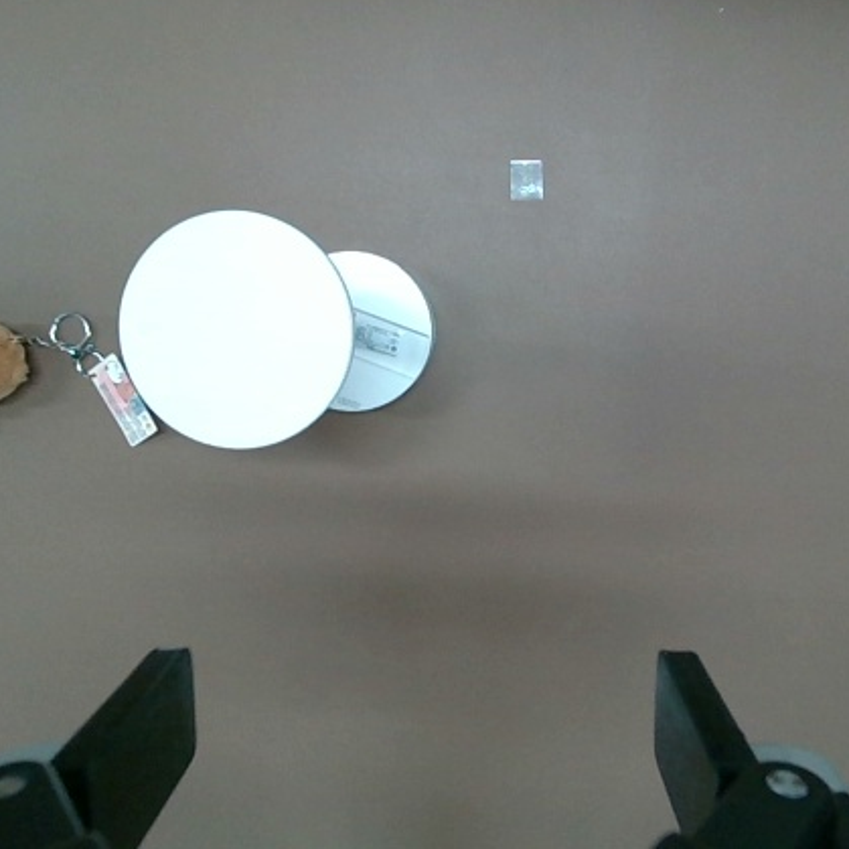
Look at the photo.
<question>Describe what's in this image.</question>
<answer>Two round white or mirror-like discs overlap on a brown surface, with a keychain at the left, a small clear square at the upper right and two dark gripper fingers at the bottom.</answer>
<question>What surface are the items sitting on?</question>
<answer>A plain brown surface</answer>
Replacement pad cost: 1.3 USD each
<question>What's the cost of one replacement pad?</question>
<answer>1.3 USD</answer>
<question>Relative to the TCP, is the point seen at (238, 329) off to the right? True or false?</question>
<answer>False</answer>
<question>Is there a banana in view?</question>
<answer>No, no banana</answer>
